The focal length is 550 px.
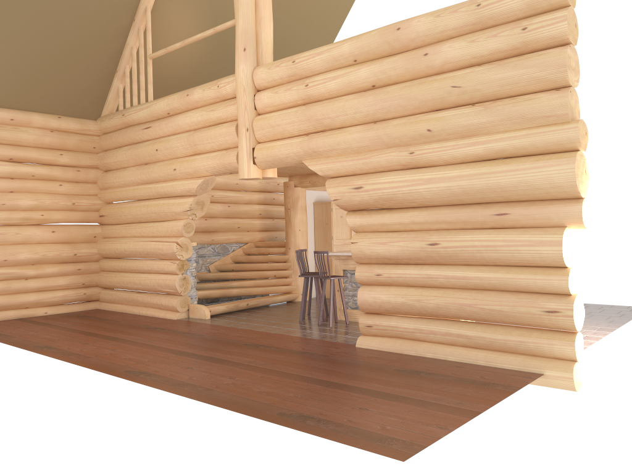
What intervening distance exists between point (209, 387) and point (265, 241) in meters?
8.59

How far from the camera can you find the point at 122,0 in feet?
37.3

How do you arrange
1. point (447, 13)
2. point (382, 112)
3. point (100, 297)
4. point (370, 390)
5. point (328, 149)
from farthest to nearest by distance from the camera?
point (100, 297)
point (328, 149)
point (382, 112)
point (447, 13)
point (370, 390)

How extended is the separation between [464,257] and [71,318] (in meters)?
8.42

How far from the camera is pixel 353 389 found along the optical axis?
5.68m

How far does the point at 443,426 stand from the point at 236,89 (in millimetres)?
6796

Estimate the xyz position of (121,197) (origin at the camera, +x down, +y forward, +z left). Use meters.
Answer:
(-0.89, 12.19, 4.32)

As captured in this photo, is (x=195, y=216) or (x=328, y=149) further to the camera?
(x=195, y=216)

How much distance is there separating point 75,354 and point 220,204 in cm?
610

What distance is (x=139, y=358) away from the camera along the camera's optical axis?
7381mm

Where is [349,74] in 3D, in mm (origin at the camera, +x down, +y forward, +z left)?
(-2368, 7969, -490)

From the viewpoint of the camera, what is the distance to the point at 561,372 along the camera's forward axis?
5964mm

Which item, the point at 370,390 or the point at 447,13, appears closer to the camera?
the point at 370,390

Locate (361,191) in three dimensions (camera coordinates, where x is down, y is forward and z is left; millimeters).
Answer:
(-648, 7712, -648)

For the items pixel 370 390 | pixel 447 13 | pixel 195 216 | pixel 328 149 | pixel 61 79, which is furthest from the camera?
pixel 61 79

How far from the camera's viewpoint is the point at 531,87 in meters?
6.30

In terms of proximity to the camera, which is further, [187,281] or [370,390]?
[187,281]

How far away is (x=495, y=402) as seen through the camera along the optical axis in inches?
202

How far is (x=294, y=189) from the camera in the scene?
1322cm

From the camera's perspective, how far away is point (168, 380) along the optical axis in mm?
6231

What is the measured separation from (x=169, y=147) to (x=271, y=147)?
290cm

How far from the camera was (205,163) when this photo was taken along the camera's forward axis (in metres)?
10.1

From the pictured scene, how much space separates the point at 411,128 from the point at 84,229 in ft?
28.2
